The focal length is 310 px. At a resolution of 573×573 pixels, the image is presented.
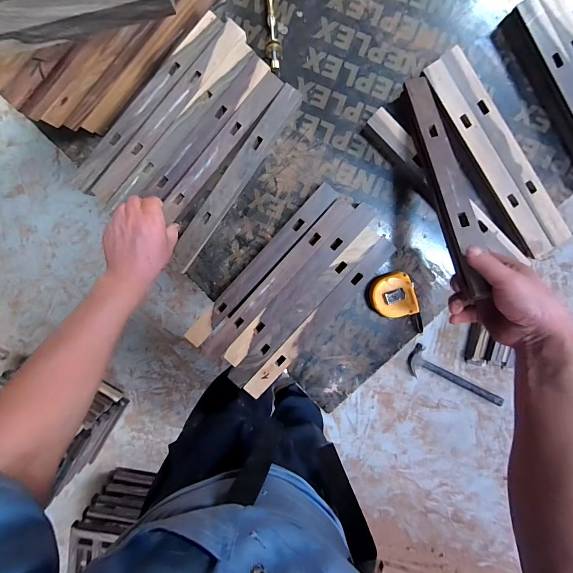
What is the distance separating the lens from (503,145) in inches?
18.21

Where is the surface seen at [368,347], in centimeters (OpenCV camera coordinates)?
(13.7, 10.2, 53.3)

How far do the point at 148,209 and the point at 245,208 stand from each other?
150 millimetres

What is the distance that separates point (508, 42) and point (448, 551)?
1860 millimetres

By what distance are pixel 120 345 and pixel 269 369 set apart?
103.0 cm

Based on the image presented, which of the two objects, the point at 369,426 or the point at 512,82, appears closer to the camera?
the point at 512,82

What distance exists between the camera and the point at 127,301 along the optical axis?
38.4 cm

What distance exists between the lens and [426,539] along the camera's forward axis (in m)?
1.415

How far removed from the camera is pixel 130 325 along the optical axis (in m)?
1.272

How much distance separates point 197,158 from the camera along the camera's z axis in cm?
46.8

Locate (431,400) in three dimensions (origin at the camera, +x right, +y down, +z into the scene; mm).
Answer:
(603, 473, 1327)

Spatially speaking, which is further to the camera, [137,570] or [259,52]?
[259,52]

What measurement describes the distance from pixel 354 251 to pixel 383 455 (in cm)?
120.1

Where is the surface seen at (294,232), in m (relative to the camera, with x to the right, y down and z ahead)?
(0.012, -0.085, 0.484)

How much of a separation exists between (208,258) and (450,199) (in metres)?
0.362

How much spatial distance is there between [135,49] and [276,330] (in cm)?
44.5

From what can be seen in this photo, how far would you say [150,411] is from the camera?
1324 millimetres

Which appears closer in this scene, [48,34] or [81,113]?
[48,34]

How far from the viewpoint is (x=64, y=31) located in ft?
1.070

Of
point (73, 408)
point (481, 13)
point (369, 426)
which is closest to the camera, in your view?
point (73, 408)

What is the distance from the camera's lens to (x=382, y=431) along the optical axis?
4.401 ft

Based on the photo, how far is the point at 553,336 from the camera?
319 millimetres

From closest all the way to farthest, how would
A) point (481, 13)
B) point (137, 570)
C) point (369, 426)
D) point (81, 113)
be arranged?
point (137, 570), point (81, 113), point (481, 13), point (369, 426)
